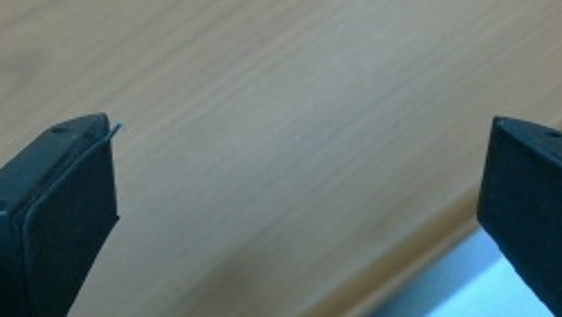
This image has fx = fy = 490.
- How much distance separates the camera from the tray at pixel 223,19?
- about 0.159 m
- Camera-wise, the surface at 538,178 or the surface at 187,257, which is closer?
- the surface at 538,178
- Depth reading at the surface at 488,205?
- about 0.094 m
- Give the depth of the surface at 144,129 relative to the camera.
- about 0.147 m
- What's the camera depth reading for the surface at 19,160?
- about 0.076 m
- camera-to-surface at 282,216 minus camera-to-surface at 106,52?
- about -0.024 m
